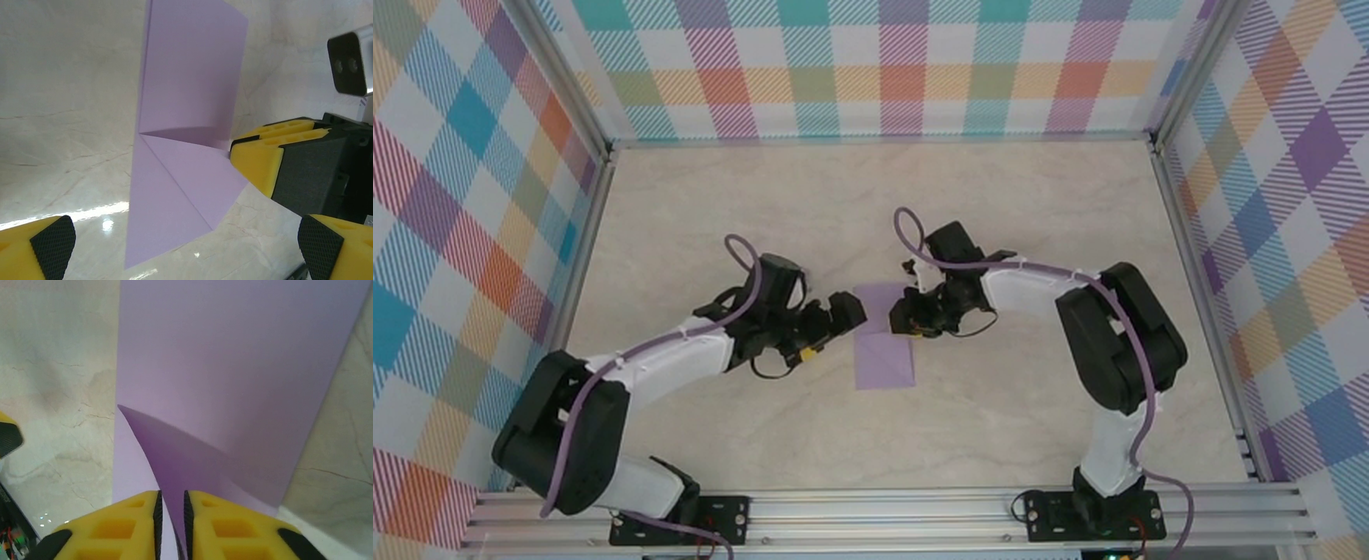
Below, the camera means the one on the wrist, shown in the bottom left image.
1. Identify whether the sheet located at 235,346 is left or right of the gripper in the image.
Hmm, right.
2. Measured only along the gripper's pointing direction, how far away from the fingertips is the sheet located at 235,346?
Estimated 0.9 in.
